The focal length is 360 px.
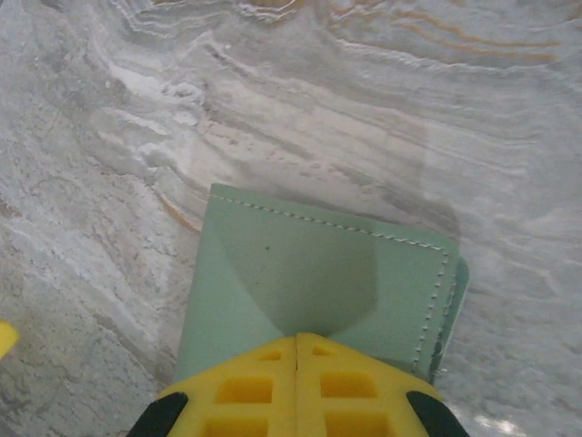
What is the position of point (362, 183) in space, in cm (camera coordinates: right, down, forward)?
(2.1, -1.1, 10.8)

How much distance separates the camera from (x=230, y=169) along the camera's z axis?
0.122m

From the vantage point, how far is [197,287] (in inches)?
4.32

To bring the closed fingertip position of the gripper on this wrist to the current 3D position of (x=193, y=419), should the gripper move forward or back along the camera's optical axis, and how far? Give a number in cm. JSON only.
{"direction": "back", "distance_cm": 3.6}

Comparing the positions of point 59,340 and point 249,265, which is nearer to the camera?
point 249,265

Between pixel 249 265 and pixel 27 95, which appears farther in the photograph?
pixel 27 95

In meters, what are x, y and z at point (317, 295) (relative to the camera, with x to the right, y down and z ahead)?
(0.007, 0.021, 0.095)

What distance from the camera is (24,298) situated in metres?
0.159

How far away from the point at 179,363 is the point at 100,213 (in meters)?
0.069

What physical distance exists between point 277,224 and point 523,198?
6.6 centimetres

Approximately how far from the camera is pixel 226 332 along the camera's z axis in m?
0.105

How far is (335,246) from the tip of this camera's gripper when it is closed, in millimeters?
30

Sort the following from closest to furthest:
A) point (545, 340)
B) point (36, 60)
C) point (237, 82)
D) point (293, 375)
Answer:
1. point (293, 375)
2. point (545, 340)
3. point (237, 82)
4. point (36, 60)

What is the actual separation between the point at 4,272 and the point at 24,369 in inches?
1.78

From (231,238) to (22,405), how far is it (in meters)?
0.146

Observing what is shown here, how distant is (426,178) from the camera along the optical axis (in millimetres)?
101

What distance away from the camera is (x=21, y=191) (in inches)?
6.14

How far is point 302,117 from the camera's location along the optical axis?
113 millimetres

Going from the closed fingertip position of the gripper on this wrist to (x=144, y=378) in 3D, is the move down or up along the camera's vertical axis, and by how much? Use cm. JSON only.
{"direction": "down", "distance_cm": 2.7}

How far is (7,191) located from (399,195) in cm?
17.0

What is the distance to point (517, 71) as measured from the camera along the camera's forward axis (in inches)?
3.65

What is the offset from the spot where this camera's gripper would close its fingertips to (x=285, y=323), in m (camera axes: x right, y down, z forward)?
(-0.003, -0.006, 0.005)

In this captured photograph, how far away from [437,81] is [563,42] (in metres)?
0.030

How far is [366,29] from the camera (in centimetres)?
10.5

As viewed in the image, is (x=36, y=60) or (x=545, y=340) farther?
(x=36, y=60)

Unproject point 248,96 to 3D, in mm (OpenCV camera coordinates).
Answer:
(-15, -41, 118)

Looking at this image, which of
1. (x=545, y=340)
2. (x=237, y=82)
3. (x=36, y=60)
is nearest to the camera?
(x=545, y=340)
